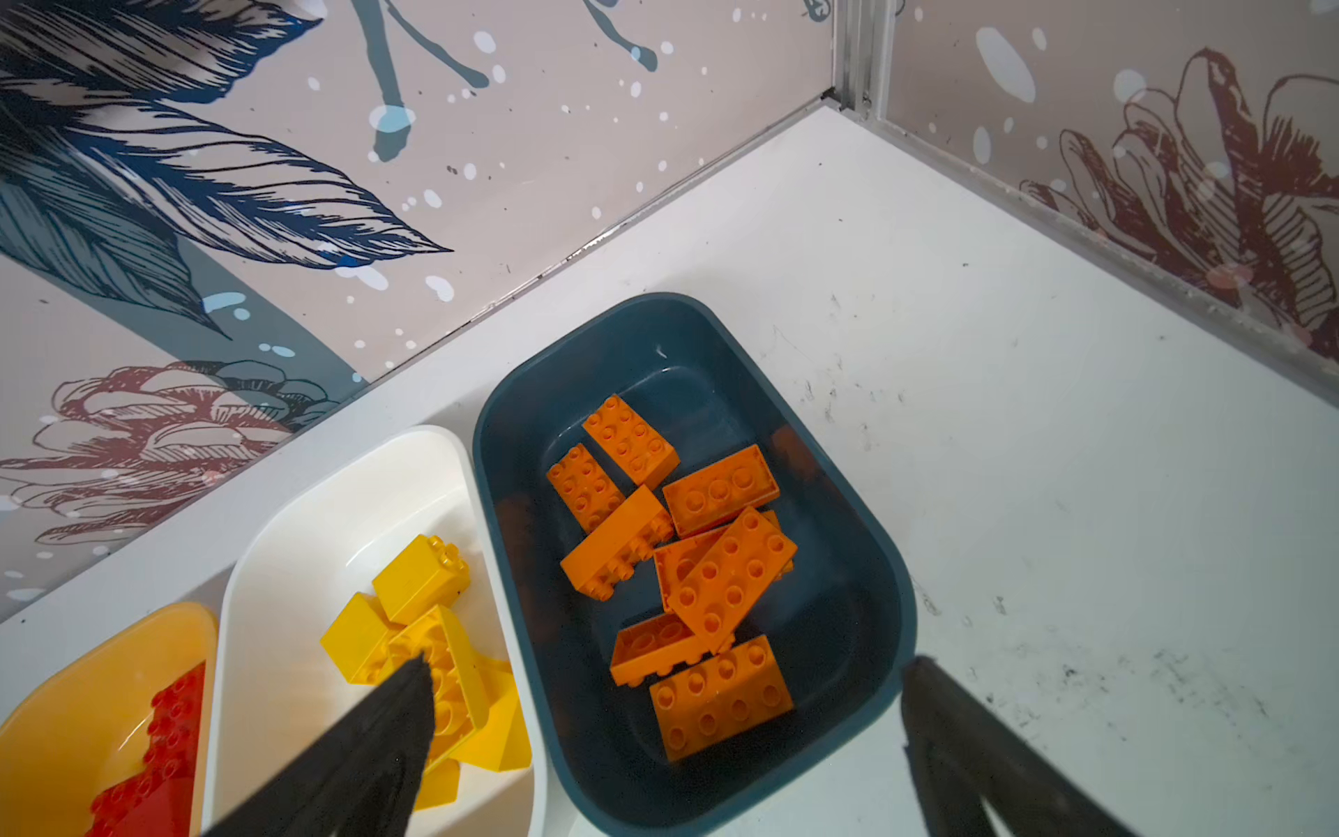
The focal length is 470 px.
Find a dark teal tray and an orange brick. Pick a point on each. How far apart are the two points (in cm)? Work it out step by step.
Dark teal tray: pixel (657, 353), depth ≈ 33.1 cm
Orange brick: pixel (727, 695), depth ≈ 22.3 cm
Difference across the image ≈ 16.8 cm
Depth difference = 33.1 - 22.3 = 10.8 cm
Distance = sqrt(difference across the image^2 + depth difference^2) = sqrt(16.8^2 + 10.8^2) = 20.0 cm
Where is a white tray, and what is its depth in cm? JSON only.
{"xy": [406, 492], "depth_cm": 32.6}
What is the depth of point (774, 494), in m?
0.27
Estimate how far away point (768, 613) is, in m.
0.25
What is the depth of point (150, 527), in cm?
45.7
